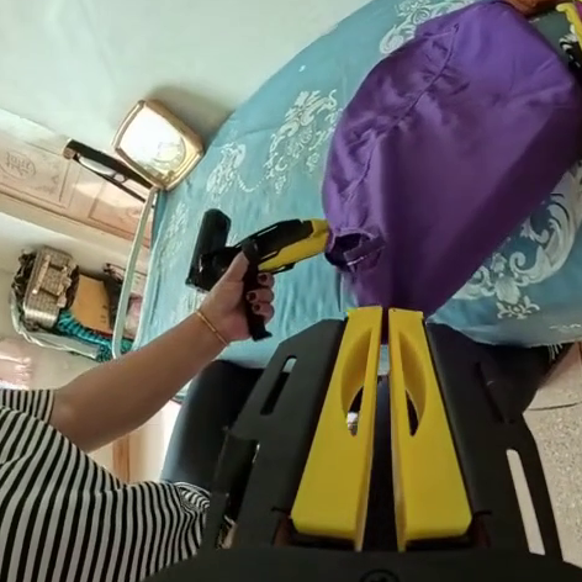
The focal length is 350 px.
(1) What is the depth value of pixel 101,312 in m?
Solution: 2.52m.
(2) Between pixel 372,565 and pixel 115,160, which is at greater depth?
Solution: Pixel 115,160.
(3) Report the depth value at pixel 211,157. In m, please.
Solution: 1.23m.
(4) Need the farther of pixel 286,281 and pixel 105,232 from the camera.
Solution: Pixel 105,232.
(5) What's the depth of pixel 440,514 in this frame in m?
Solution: 0.05m.
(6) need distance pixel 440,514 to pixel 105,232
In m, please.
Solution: 2.61m.
